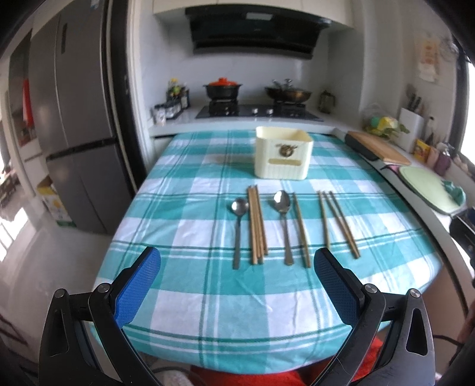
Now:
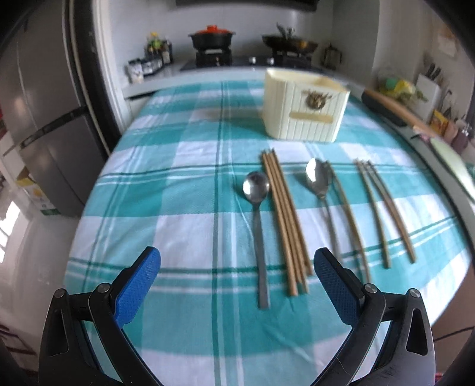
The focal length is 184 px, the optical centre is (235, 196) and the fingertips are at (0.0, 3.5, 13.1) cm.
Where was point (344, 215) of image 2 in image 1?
[297, 225]
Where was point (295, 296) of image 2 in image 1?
[256, 264]
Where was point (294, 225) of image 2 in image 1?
[260, 228]
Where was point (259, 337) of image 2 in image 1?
[232, 284]
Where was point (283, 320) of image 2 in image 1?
[247, 277]
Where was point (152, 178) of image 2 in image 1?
[176, 199]
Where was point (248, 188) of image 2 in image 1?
[235, 206]
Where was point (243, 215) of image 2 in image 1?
[231, 221]
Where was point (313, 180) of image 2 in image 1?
[278, 203]
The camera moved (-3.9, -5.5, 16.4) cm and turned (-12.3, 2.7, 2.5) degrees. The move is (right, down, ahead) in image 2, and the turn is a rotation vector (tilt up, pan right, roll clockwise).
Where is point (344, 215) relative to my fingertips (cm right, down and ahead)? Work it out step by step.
Match in image 1: (297, 225)
Lens distortion: too large to triangulate
Depth ≈ 23.3 cm
Right of the camera ≈ 15.8 cm
Down from the camera ≈ 2.8 cm
Offset = (right, down, depth) − fingertips = (15.8, 2.8, 23.3) − (0.0, 3.5, 13.1) = (15.8, -0.7, 10.2) cm
Would closing now pinch that exact spot? no
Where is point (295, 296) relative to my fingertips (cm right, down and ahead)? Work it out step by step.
Match in image 1: (256, 264)
Lens distortion: too large to triangulate
Depth ≈ 16.7 cm
Right of the camera ≈ 6.4 cm
Down from the camera ≈ 10.6 cm
Offset = (right, down, depth) − fingertips = (6.4, 10.6, 16.7) − (0.0, 3.5, 13.1) = (6.4, 7.1, 3.6) cm
Would closing now pinch that exact spot? no
